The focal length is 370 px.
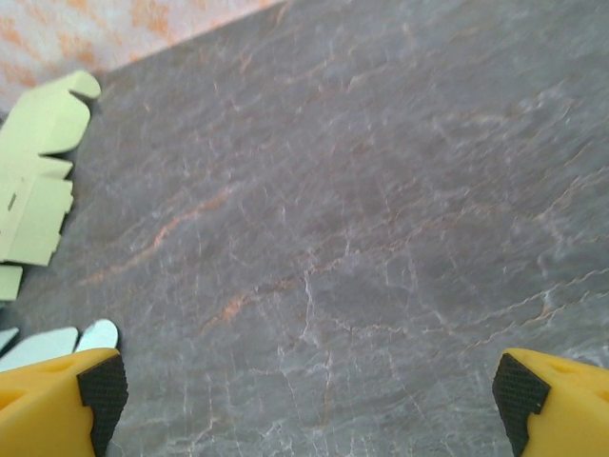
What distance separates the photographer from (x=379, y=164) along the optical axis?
26.7cm

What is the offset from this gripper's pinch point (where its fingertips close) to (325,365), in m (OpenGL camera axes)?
(0.010, -0.049, -0.131)

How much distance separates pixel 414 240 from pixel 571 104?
0.415 feet

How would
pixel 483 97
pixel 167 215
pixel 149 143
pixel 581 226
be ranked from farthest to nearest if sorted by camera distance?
1. pixel 149 143
2. pixel 167 215
3. pixel 483 97
4. pixel 581 226

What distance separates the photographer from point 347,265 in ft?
0.804

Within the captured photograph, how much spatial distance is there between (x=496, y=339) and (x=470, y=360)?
17 millimetres

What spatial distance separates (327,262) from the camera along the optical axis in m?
0.252

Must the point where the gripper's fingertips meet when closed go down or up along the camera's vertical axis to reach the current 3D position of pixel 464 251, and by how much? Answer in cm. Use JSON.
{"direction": "up", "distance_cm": 2.0}

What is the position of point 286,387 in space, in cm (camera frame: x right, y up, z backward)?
(-1.3, -10.0, -22.9)

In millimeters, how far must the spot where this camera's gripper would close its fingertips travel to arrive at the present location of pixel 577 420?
55

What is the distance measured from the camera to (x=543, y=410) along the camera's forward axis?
7.5 cm

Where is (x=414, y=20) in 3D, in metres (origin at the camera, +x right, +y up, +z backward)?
(0.089, 0.173, -0.311)

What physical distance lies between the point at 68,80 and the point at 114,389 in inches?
22.22

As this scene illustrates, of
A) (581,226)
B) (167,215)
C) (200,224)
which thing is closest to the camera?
(581,226)

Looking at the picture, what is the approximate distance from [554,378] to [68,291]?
40.2cm

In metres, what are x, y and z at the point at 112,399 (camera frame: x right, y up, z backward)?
(-0.047, -0.042, -0.088)

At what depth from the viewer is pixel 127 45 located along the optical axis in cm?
49.8

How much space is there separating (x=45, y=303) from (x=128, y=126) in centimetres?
21.4

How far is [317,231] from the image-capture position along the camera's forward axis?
26.6cm

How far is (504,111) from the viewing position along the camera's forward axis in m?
0.242

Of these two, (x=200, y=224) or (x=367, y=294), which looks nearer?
(x=367, y=294)

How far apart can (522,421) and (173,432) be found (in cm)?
23.7

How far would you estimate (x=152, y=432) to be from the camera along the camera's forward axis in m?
0.255

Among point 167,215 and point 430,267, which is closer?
point 430,267

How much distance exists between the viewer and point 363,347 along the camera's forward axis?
219mm

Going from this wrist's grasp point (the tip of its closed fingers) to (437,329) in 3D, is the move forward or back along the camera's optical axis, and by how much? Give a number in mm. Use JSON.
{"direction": "forward", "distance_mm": 112}

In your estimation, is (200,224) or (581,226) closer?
(581,226)
